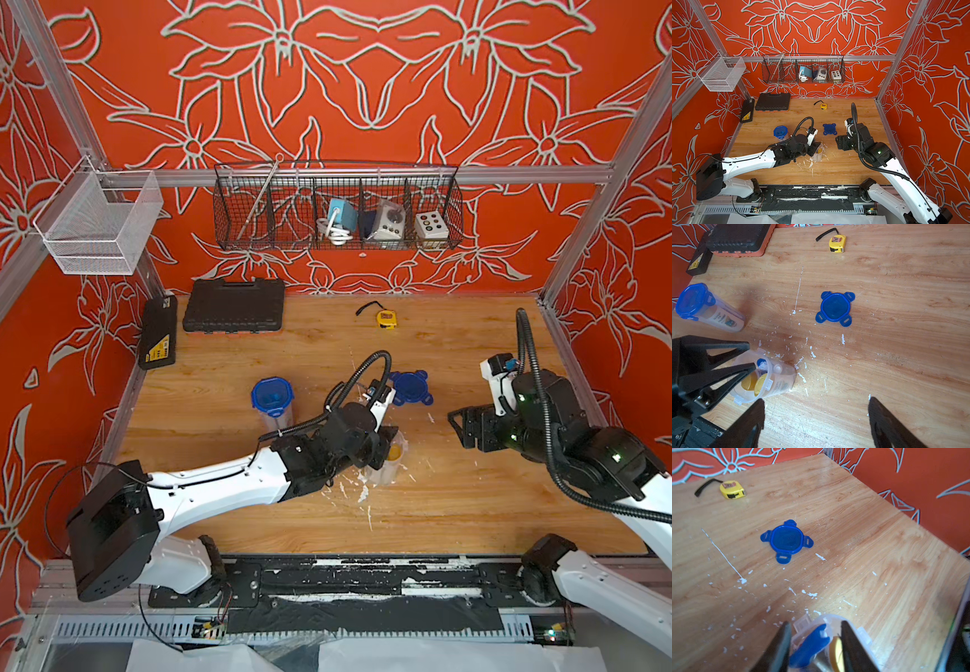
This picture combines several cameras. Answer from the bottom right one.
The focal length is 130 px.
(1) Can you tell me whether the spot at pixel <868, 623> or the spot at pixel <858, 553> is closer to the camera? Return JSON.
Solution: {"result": "spot at pixel <868, 623>"}
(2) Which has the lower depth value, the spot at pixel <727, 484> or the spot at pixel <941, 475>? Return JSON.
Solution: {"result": "spot at pixel <727, 484>"}
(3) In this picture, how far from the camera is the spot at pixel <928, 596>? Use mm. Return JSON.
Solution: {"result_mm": 315}
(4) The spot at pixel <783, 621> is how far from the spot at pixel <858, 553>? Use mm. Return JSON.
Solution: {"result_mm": 238}
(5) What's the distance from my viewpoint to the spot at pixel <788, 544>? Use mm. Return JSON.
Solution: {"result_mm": 304}
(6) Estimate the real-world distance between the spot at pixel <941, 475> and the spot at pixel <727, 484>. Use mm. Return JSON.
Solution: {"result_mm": 661}
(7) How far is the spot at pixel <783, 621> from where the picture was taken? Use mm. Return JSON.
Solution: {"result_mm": 231}
